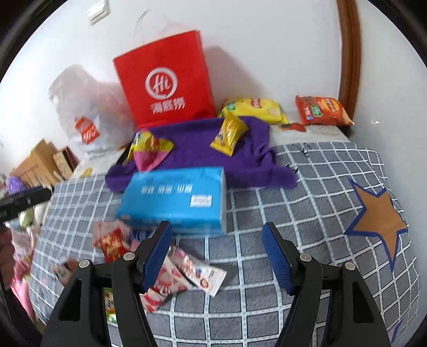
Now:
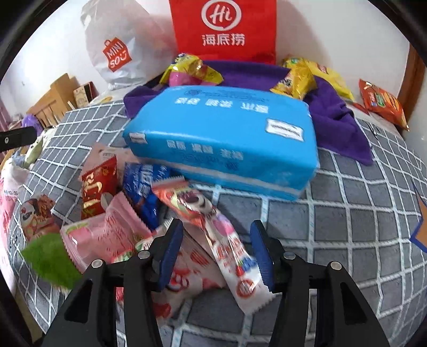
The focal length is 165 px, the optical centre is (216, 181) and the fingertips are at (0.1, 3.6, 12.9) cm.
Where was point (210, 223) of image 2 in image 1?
[173, 256]
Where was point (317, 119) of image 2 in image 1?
[236, 172]
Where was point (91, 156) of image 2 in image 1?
[94, 228]
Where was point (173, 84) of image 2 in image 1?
[137, 162]
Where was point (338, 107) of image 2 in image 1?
[258, 152]
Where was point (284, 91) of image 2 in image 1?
[220, 144]
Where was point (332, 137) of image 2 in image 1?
[254, 180]
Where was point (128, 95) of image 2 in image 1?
[107, 175]
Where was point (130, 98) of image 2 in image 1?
[109, 178]
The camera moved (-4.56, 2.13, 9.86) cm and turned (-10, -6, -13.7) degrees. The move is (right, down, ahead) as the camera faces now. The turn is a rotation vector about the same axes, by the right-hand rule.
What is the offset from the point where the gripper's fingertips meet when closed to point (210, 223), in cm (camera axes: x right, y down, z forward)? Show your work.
Match in image 1: (173, 256)
Lens distortion: too large to triangulate
Depth by eye ~ 10.9 cm
Right of the camera = (x - centre x) * depth / focal length = (210 - 216) * 10.9 / 165 = -0.4 cm
Down from the camera = (y - centre y) * depth / focal length = (223 - 181) * 10.9 / 165 = 2.8 cm
From the fingertips = (right, down, depth) - fingertips = (-0.4, 2.8, 10.9) - (0.1, 3.6, 12.9) = (-0.5, -0.8, -2.0) cm
Between the fingers? maybe
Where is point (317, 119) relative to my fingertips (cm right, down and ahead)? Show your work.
Match in image 1: (236, 172)
Lens distortion: too large to triangulate
Depth by eye ~ 14.3 cm
Right of the camera ~ 10.9 cm
Down from the camera ~ -6.7 cm
From the fingertips = (right, down, depth) - fingertips = (10.9, -6.7, 14.3) - (0.1, 3.6, 12.9) = (10.8, -10.3, 1.4) cm
Between the fingers? no
